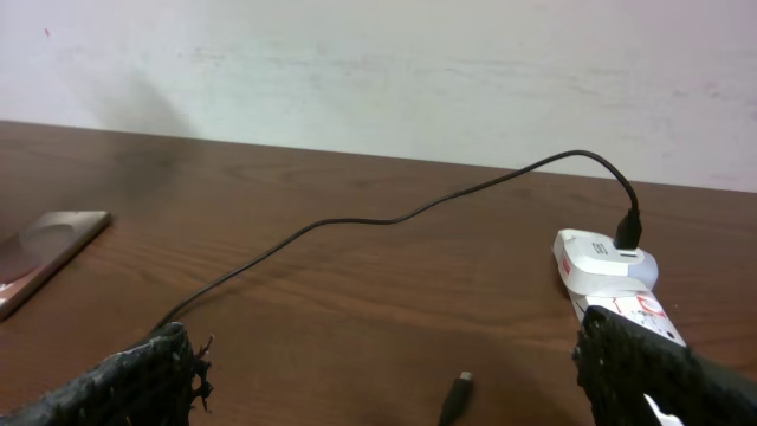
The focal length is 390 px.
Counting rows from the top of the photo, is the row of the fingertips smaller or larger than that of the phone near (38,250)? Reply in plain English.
The row number is larger for the fingertips.
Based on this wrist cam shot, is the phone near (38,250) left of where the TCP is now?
yes
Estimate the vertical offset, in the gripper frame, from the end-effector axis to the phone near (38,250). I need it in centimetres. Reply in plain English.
The up/down move of the end effector in its own frame that lines it up with the phone near (38,250) is 12.3 cm down.
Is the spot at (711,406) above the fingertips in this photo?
No.
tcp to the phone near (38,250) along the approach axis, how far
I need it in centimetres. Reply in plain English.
The remaining forward travel before the fingers are even with the phone near (38,250) is 25.6 cm.
